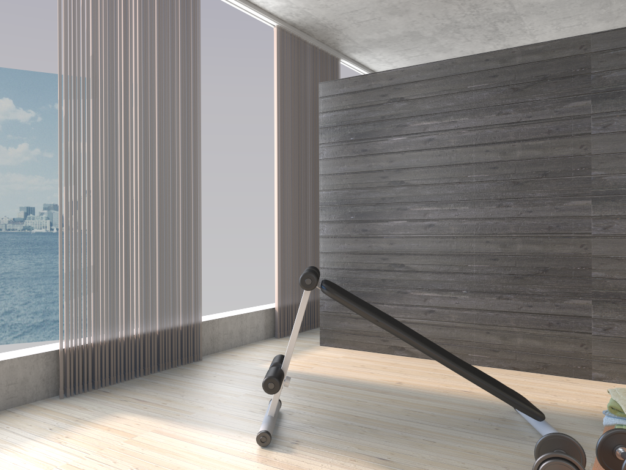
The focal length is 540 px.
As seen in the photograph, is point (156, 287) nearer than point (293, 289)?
Yes

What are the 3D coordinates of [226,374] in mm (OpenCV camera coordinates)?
(-562, 907, 3522)

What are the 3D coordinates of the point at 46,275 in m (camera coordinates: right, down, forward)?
(-14.62, 2.19, 29.71)

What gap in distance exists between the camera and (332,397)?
3025 mm

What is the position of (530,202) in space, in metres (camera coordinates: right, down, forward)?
(1.42, -0.21, 3.54)

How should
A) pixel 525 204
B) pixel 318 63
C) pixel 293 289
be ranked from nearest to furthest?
pixel 525 204, pixel 293 289, pixel 318 63

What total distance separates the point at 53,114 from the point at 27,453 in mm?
31478

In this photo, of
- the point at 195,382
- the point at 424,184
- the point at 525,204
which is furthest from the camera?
the point at 424,184

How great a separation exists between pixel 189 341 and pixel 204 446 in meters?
1.56

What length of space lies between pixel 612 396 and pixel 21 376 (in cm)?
298

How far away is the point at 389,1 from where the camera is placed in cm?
433

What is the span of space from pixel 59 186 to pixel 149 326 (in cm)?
107

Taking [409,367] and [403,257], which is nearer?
[409,367]

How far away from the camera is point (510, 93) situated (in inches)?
142

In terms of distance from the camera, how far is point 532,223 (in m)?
3.54

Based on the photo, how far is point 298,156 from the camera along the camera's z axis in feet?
16.4

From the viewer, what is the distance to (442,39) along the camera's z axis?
17.0 feet

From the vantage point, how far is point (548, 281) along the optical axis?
137 inches

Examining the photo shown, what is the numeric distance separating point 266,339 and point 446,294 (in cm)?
167

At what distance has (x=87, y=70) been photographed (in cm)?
316

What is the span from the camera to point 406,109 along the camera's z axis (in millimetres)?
4009

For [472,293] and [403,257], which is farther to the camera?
[403,257]

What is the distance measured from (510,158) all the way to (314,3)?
202 cm
